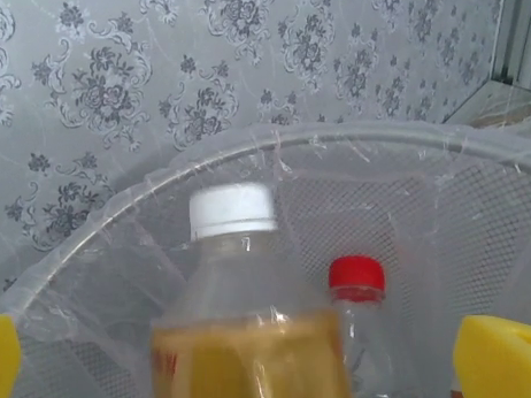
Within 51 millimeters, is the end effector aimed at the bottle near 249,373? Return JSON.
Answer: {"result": true}
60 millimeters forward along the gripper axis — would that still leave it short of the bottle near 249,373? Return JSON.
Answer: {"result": false}
